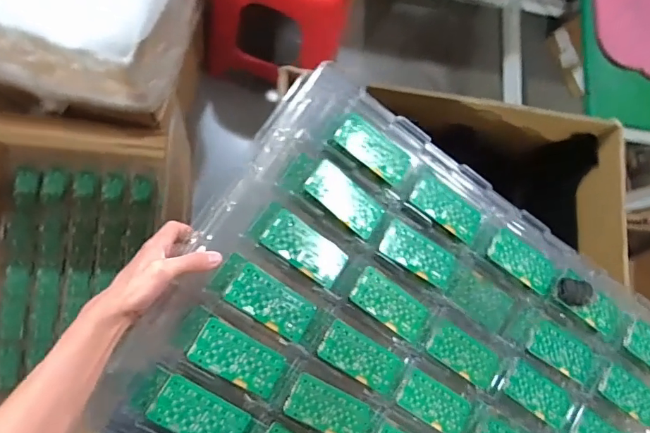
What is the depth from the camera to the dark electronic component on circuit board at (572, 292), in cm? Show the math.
Opposite edges: (556, 292), (593, 292)
Physical span parallel to the image plane ≈ 4.7 cm
Span in pixels = 593 - 556 = 37 px
Focal length ≈ 460 px
Depth = focal length * physical span / span in pixels = 460 * 4.7 / 37 = 58.4 cm
